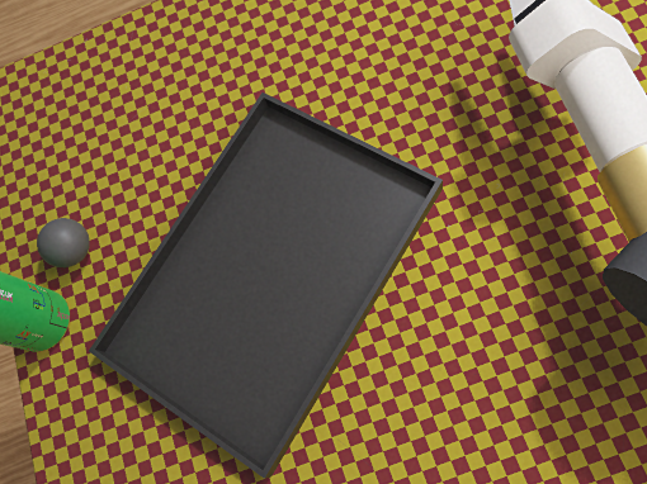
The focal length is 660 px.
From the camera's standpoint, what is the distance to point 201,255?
55.6 cm

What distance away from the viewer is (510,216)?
0.52 m

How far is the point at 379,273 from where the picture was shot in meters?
0.53

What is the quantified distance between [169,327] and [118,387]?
6.3cm

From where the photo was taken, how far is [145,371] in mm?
536

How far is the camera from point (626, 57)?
444 mm

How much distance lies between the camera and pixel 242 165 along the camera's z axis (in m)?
0.57

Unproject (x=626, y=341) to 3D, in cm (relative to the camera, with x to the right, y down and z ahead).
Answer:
(21.8, 7.2, 48.2)

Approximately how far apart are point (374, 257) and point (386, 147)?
9.8 cm

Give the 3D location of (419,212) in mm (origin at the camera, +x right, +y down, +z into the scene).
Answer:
(75, -23, 515)

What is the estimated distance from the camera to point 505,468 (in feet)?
1.55

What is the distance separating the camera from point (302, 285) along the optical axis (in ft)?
1.75

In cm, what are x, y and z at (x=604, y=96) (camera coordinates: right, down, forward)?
(17.4, -9.0, 40.8)

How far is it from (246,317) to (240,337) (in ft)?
0.06

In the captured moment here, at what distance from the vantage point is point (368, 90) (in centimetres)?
57.5

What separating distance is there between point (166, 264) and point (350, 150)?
0.606 feet
